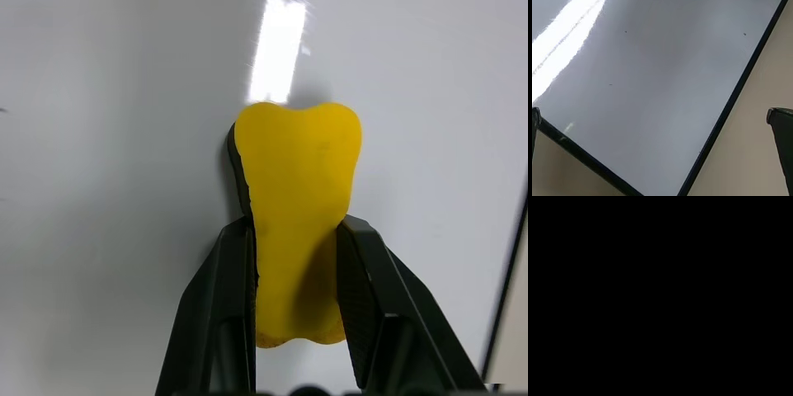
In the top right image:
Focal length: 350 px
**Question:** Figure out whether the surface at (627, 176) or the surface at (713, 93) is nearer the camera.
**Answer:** It looks like the surface at (627, 176) is nearer.

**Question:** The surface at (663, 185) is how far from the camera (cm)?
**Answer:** That's 17 centimeters.

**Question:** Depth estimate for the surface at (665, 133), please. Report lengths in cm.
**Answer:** Approximately 18 centimeters.

